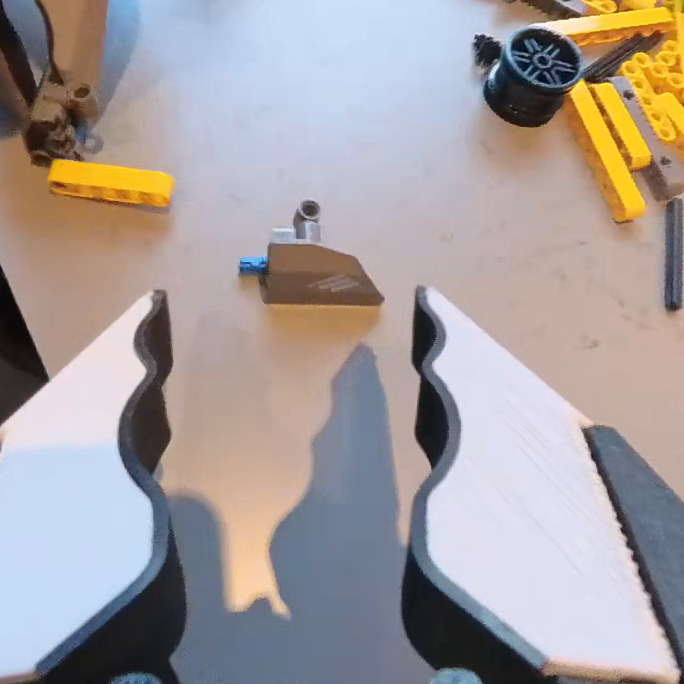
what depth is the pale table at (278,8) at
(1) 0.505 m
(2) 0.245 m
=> (2)
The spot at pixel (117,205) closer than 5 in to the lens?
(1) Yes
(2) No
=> (2)
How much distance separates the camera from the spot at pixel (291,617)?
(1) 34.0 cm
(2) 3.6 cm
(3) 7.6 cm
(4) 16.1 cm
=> (4)
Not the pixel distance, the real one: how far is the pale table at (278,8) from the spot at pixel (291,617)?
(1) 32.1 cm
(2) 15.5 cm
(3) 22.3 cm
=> (3)
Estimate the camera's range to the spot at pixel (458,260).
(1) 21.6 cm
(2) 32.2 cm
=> (1)
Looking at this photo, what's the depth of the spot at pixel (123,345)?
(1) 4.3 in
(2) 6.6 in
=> (1)
